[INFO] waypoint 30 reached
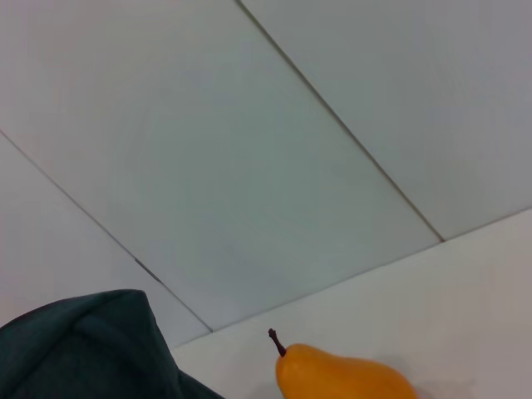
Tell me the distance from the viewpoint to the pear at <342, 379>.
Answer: roughly 11.6 inches
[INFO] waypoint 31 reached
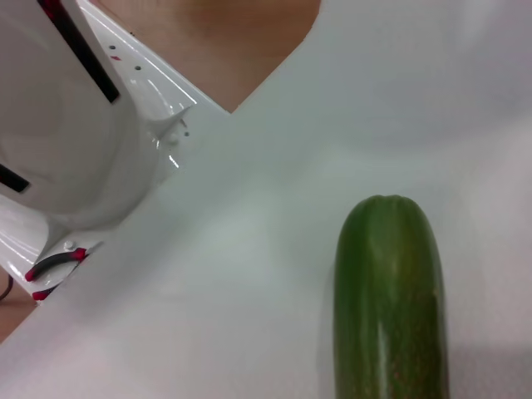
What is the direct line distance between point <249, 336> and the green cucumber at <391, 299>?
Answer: roughly 2.9 inches
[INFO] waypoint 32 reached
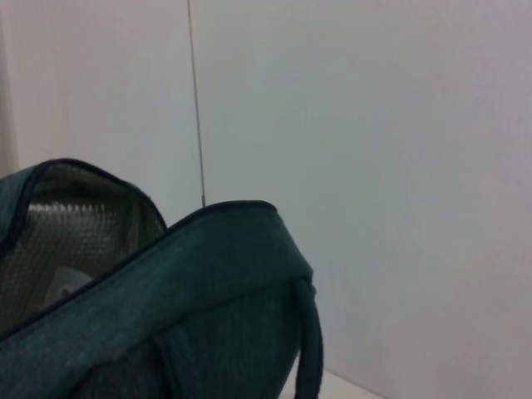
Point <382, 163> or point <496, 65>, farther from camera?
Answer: point <382, 163>
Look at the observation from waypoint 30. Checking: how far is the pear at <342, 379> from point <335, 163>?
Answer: roughly 8.1 inches
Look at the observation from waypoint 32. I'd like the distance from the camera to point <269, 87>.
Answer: roughly 18.3 inches
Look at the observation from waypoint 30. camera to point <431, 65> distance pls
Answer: roughly 14.6 inches
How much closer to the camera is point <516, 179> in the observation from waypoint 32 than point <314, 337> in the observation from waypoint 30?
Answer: 6.6 inches
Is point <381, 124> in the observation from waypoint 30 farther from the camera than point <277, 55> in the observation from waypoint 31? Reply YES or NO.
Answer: NO
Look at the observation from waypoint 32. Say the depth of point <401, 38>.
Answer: roughly 14.3 inches
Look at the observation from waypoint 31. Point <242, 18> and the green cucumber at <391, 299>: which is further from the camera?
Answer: point <242, 18>
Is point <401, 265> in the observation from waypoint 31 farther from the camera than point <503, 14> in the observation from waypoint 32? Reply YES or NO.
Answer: NO
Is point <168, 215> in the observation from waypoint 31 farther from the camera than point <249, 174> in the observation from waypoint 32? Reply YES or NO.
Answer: NO
